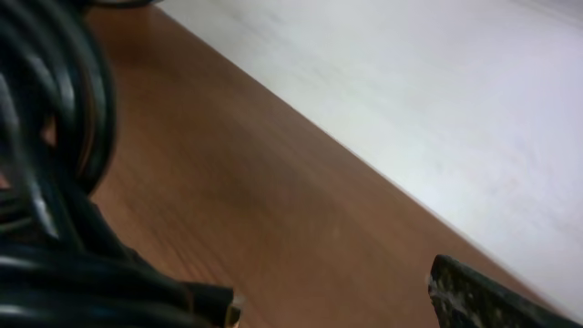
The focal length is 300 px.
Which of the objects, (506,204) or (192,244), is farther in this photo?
(506,204)

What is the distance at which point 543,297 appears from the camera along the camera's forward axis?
1.697 feet

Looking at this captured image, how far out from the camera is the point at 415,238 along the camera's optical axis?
542mm

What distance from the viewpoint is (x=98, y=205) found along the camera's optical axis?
17.20 inches

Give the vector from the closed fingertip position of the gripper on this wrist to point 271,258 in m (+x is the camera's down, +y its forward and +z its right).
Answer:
(0.110, 0.353, -0.026)

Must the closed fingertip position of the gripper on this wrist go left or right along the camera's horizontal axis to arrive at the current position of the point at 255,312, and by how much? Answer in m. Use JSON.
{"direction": "left", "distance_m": 0.044}

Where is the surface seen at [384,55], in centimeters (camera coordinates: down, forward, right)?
(-19.1, 52.4, 17.0)

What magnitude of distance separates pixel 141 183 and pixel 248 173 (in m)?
0.180

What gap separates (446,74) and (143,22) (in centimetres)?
81.5

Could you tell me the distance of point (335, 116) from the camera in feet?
2.144

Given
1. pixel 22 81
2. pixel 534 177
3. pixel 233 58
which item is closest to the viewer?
pixel 22 81

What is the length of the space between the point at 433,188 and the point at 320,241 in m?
0.256

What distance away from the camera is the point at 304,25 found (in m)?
0.607

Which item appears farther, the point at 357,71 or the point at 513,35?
the point at 357,71

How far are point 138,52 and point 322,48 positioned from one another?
0.469 metres

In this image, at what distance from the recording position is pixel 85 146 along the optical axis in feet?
0.246

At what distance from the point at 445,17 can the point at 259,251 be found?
0.451 m

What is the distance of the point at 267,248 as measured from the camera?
45.8cm

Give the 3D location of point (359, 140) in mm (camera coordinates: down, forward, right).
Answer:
(-47, 638, 151)

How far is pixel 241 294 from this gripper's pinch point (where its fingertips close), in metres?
0.344

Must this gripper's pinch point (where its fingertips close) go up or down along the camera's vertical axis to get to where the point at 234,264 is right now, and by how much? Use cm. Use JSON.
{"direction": "down", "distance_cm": 11.3}

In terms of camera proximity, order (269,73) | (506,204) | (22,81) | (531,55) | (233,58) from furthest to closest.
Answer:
1. (233,58)
2. (269,73)
3. (506,204)
4. (531,55)
5. (22,81)

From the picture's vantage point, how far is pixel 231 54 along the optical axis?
79.2 centimetres

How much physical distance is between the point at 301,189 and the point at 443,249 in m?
0.282

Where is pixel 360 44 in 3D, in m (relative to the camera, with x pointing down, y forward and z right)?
(-0.219, 0.546, 0.132)

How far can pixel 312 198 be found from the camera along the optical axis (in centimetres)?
54.8

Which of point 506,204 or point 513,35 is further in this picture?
point 506,204
